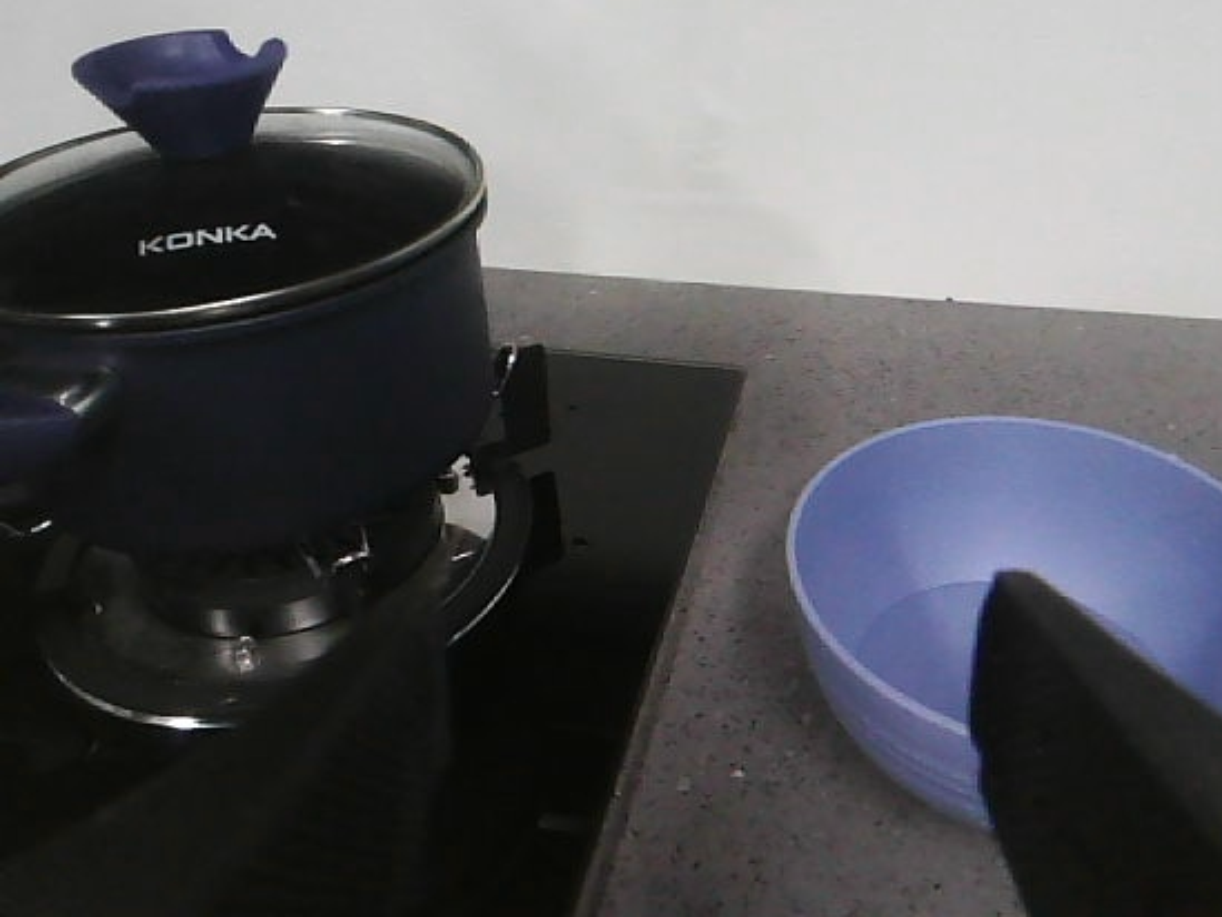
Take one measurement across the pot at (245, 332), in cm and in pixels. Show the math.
Real size ≈ 14.9 cm
Edges: (247, 58), (247, 548)
Size in the image = 548 - 58 = 490 px
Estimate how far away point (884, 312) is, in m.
0.61
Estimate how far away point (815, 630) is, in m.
0.30
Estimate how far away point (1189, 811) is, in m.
0.07
